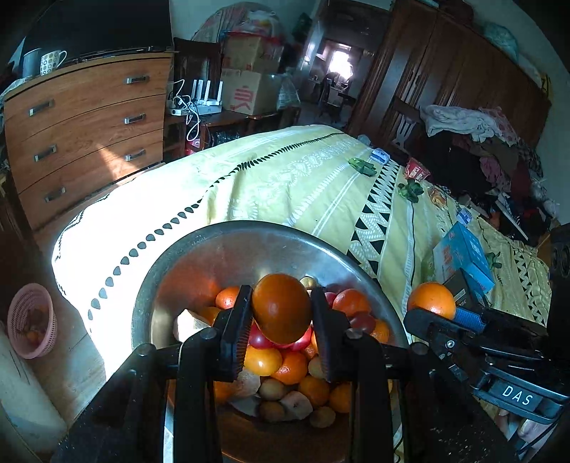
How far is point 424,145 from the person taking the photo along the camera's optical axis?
1.309 metres

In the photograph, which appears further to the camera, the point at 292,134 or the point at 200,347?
the point at 292,134

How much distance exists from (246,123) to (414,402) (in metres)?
1.599

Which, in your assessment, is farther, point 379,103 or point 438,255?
point 379,103

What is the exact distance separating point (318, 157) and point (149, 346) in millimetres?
738

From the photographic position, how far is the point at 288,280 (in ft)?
0.348

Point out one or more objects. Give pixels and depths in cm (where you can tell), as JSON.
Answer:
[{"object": "pink basket", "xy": [32, 324]}, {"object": "metal bowl", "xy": [200, 260], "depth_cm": 21.4}, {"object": "wooden dresser", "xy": [89, 135]}, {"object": "yellow patterned cover", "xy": [285, 185], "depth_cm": 50.1}]

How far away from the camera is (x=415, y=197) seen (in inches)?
29.66

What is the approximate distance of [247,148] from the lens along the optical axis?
23.15 inches

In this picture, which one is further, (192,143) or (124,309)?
(192,143)

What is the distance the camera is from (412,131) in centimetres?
156.9

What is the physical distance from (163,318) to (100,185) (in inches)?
36.18

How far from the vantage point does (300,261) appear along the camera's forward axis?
0.299 meters

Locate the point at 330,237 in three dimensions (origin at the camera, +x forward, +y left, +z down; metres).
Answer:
(0.421, -0.090, -0.001)

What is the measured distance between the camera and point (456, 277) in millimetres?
268

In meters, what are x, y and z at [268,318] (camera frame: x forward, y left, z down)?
(0.096, 0.007, 0.037)

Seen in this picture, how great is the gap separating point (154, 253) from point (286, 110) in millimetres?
2111

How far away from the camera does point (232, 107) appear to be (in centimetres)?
131.7
